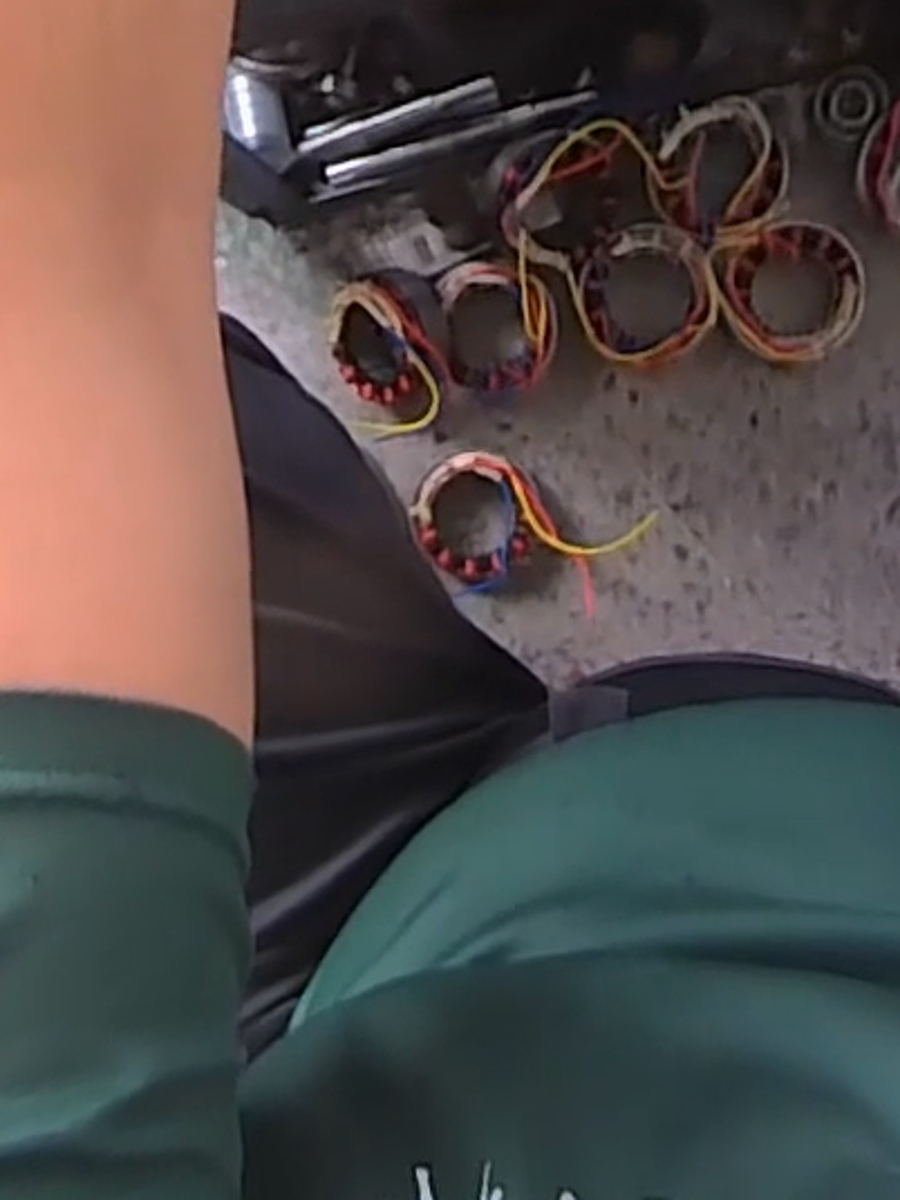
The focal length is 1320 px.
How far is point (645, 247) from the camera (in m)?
0.855
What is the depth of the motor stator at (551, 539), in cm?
90.2
